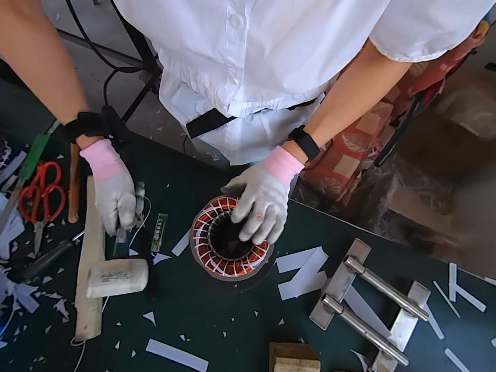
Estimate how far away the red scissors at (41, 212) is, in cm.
48.8
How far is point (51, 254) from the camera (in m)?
0.459
